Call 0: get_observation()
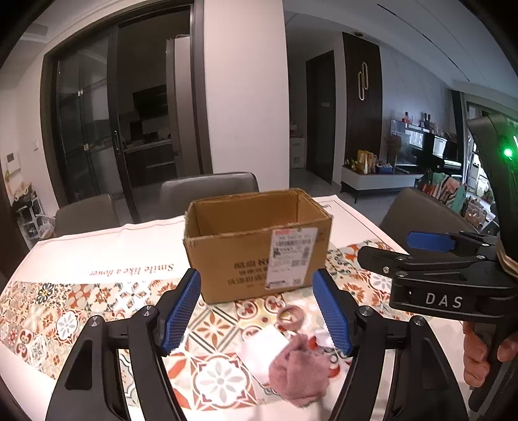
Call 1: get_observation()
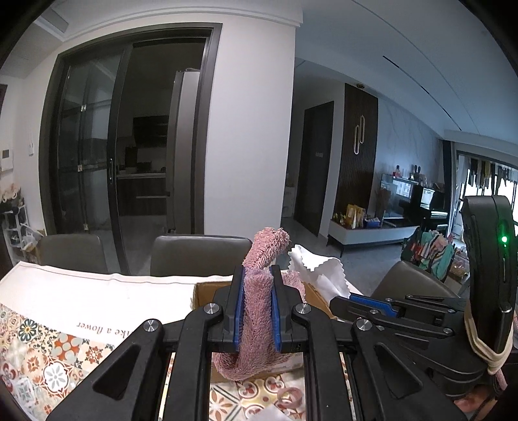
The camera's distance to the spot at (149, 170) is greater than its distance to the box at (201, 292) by 2.7 m.
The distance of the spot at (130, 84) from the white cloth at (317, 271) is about 3.9 m.
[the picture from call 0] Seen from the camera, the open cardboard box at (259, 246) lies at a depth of 0.3 m.
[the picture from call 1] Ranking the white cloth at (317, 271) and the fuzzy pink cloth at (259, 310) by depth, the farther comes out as the white cloth.
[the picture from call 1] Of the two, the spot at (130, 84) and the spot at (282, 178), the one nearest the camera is the spot at (282, 178).
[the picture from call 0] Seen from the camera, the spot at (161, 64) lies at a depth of 2.2 m.
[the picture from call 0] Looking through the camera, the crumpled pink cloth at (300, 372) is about 0.2 m away.
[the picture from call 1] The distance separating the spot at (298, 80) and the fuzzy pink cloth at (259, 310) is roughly 3.2 m.
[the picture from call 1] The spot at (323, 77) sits 2.1 m from the camera.
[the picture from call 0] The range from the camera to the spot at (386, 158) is 2.4 m.
